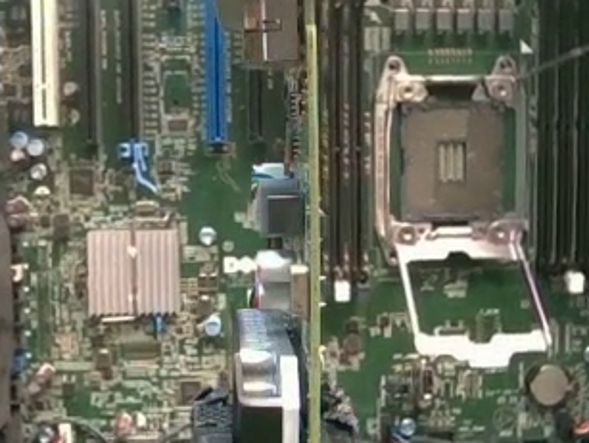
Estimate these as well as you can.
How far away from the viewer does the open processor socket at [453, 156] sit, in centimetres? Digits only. 38.1
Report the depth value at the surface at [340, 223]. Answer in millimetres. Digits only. 376
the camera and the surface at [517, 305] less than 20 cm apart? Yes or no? no
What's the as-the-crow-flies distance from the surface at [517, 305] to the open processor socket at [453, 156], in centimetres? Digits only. 8.3
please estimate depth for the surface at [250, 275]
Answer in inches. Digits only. 14.8
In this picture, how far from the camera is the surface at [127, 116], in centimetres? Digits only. 36.2
